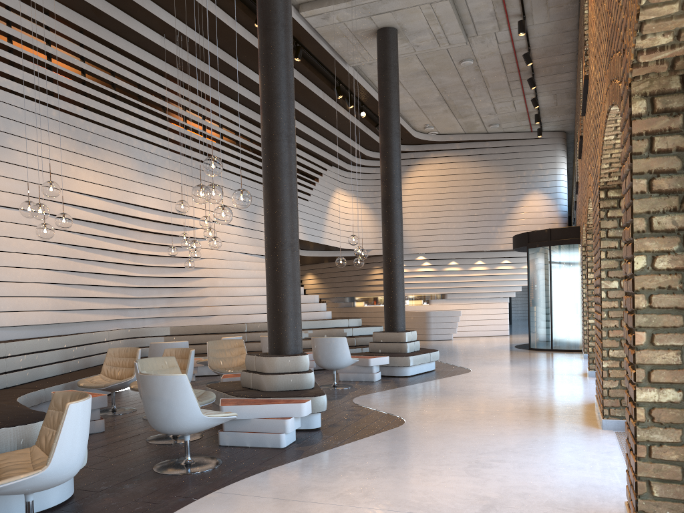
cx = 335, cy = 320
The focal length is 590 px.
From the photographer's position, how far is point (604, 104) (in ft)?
14.5

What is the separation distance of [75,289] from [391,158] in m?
5.57

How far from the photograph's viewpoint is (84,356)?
8.77m

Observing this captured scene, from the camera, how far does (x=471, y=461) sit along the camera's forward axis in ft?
14.8

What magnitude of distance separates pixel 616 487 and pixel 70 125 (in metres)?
7.86

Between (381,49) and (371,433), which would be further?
(381,49)

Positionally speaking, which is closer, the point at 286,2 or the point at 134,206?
the point at 286,2

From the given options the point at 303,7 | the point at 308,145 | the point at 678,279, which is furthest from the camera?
the point at 308,145

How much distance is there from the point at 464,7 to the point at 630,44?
8.30 m

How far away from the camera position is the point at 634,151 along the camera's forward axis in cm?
272

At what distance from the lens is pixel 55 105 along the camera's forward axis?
25.6 ft

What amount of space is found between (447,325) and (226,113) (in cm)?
953

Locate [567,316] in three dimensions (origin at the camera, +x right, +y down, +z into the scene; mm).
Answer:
(5177, -88, 13125)

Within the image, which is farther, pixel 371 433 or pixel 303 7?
pixel 303 7

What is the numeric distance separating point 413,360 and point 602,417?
4.30 metres

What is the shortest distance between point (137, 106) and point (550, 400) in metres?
7.66

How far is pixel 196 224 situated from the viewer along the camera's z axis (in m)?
10.8

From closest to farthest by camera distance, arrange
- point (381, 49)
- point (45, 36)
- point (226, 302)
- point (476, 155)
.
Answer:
1. point (45, 36)
2. point (381, 49)
3. point (226, 302)
4. point (476, 155)

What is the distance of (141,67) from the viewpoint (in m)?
9.52

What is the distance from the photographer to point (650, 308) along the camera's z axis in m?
2.74

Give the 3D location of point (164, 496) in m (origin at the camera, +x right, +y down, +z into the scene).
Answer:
(-1.13, 1.17, 3.90)

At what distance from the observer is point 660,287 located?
2.71 m

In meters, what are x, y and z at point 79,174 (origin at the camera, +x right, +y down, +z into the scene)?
(-3.54, -2.03, 8.17)
